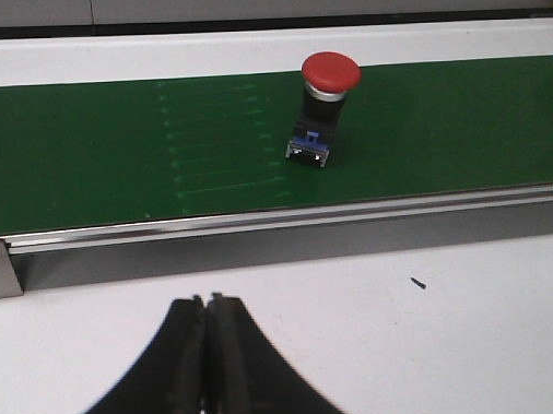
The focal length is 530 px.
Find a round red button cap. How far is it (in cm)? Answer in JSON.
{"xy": [329, 71], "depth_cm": 34.4}
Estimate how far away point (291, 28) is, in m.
0.627
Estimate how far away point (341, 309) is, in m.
0.400
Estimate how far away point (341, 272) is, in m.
0.421
